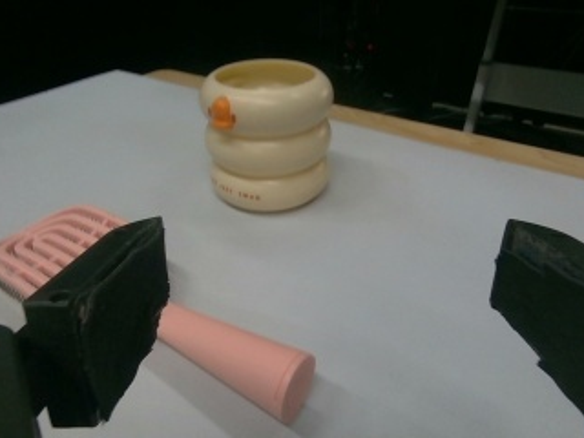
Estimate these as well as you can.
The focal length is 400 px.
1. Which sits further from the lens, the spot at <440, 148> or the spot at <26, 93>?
the spot at <26, 93>
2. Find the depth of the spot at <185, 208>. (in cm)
32.9 cm
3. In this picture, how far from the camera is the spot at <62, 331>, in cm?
6.0 cm
